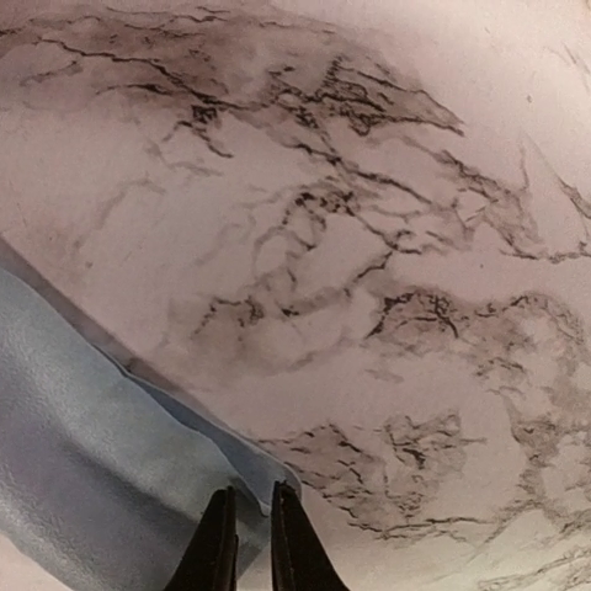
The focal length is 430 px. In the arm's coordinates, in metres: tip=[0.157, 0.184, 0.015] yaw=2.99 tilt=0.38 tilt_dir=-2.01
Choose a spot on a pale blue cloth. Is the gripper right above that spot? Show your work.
Pale blue cloth: at (74, 456)
Where the gripper would land: (250, 497)
Error right in the image ≈ -0.043 m
Error up in the image ≈ 0.013 m
Image right, in the arm's axes = (cos(yaw), sin(yaw)) = (cos(2.99), sin(2.99)) = (-0.989, 0.151)
Image up, in the arm's axes = (-sin(yaw), cos(yaw)) = (-0.151, -0.989)
Move = error right × image right + error up × image up = -0.043 × (-0.989, 0.151) + 0.013 × (-0.151, -0.989) = (0.041, -0.019) m
Target = tip + move = (0.157, 0.184) + (0.041, -0.019) = (0.198, 0.165) m
Distance to move = √(0.041² + (-0.019)²) = 0.045 m
Lined up (within 0.02 m)? 0.045 ≥ 0.02, so no
